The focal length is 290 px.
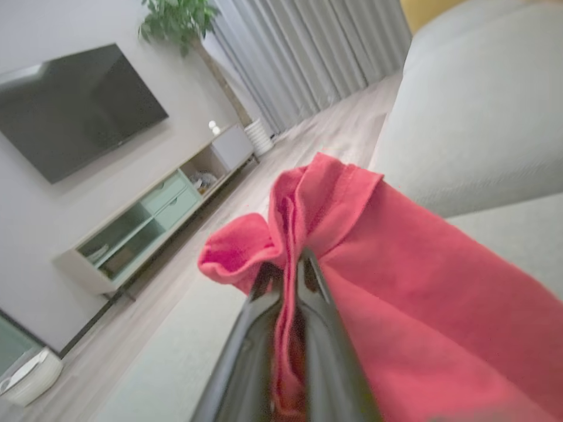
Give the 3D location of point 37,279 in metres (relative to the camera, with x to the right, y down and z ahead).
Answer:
(-1.519, 0.423, 1.755)

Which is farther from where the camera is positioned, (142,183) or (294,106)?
(294,106)

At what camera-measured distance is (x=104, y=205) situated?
2174mm

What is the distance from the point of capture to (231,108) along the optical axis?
3512 millimetres

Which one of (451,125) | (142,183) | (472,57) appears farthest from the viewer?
(142,183)

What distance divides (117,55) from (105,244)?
1.650 metres

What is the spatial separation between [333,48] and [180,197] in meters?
2.376

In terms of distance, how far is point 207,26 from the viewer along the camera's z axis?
297.9cm

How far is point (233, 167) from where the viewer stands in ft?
9.419

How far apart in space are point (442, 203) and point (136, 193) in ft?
7.911

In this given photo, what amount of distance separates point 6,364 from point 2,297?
52.4 cm

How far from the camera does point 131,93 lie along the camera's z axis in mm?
2517

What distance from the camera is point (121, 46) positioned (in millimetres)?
2659

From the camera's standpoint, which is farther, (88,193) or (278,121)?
(278,121)

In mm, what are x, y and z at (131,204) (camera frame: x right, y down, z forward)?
(-1029, -40, 2008)

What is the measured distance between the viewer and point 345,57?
331.2cm

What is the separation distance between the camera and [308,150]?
8.148ft
